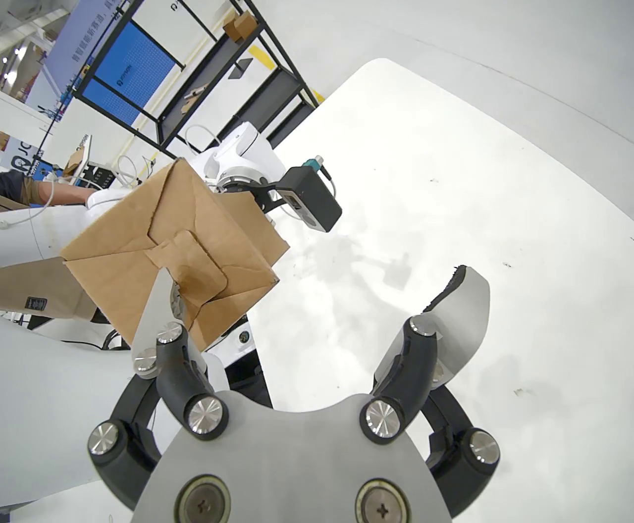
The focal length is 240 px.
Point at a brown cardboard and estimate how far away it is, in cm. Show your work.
Location: (216, 244)
Opposite edges: (129, 194), (232, 323)
Apparent size = √((232 − 129)² + (323 − 194)²) = 165 px
Real size ≈ 9.8 cm
Distance from the camera = focal length × real size ÷ apparent size = 240 × 9.8 ÷ 165 = 14.3 cm
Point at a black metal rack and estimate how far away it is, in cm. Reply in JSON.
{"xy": [285, 84], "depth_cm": 146.1}
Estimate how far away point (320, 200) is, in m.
0.226
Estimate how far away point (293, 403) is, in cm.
42.8
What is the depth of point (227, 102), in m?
2.499
